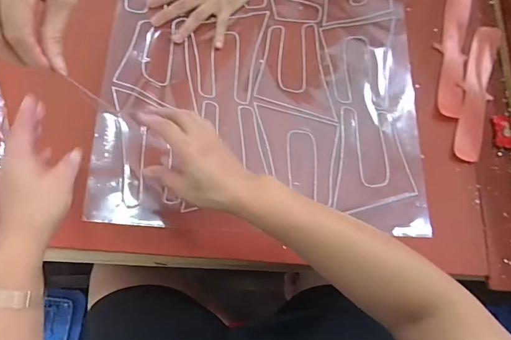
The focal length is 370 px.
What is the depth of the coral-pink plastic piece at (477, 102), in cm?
53.7
